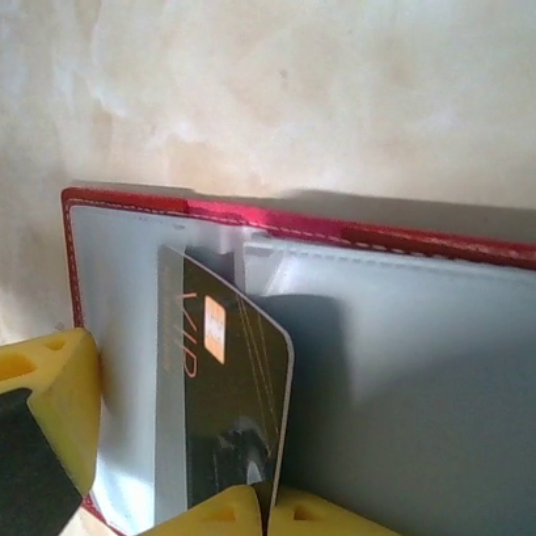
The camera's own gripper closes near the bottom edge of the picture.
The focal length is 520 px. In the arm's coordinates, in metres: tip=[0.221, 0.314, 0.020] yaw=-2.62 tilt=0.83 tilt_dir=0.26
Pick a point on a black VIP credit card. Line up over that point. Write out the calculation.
Black VIP credit card: pixel (224, 374)
Going straight down, the gripper lands at: (293, 499)
Gap right in the image: about -0.014 m
Gap up in the image: about 0.022 m
Image right, in the arm's axes = (cos(yaw), sin(yaw)) = (cos(-2.62), sin(-2.62)) = (-0.867, -0.498)
Image up, in the arm's axes = (-sin(yaw), cos(yaw)) = (0.498, -0.867)
Move = gap right * image right + gap up * image up = -0.014 * (-0.867, -0.498) + 0.022 * (0.498, -0.867) = (0.023, -0.012) m
Target = tip + move = (0.221, 0.314) + (0.023, -0.012) = (0.244, 0.302) m
Distance to move = sqrt(0.023^2 + (-0.012)^2) = 0.026 m
Lined up before moving (within 0.02 m)? 0.026 >= 0.02, so no
